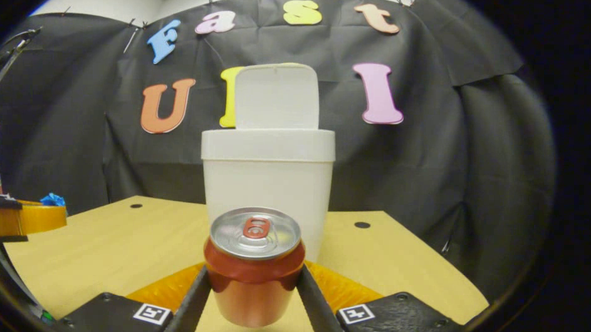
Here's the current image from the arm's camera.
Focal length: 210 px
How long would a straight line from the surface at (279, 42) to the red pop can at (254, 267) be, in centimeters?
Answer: Around 96.0 centimeters, point to point.
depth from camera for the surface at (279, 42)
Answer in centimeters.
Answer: I'd say 74.8 centimeters.
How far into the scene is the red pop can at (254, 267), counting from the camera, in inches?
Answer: 3.6 inches, roughly.
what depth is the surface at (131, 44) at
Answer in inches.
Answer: 27.9 inches or so.
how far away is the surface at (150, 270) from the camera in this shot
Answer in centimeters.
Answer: I'd estimate 26.8 centimeters.
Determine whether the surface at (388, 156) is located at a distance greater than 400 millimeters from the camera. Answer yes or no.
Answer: yes
